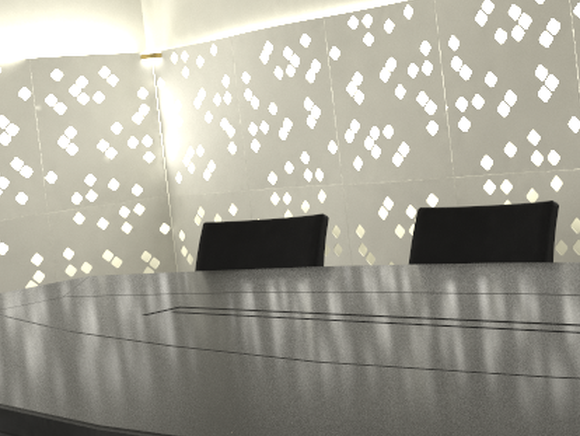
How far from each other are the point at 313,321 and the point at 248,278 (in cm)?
78

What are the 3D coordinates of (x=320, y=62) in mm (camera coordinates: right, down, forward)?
(116, -604, 4832)

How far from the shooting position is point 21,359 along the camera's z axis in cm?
217

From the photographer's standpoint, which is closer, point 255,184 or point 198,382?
point 198,382

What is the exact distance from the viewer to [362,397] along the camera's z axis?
4.97 ft

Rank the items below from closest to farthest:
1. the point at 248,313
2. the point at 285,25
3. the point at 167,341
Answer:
the point at 167,341 → the point at 248,313 → the point at 285,25

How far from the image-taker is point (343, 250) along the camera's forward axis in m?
4.88

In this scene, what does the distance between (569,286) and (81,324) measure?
959mm

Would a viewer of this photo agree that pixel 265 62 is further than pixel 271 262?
Yes

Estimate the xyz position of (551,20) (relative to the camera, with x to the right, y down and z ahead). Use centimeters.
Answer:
(84, -64, 393)

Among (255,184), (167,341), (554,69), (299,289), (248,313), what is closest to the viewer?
(167,341)

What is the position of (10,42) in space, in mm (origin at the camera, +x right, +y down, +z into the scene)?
(-1178, -749, 5445)

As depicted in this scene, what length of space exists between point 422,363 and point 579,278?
687 mm

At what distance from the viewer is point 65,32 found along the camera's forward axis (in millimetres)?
5602

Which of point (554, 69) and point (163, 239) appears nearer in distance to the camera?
point (554, 69)

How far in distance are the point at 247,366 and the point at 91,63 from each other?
3.86m

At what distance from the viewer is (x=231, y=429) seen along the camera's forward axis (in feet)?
4.74

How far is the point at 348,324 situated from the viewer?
2.08 metres

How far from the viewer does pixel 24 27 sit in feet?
18.0

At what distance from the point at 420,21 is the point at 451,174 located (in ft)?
1.83

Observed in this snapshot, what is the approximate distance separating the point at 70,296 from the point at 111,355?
3.20ft

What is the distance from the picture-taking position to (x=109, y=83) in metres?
5.74

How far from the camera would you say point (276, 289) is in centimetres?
266
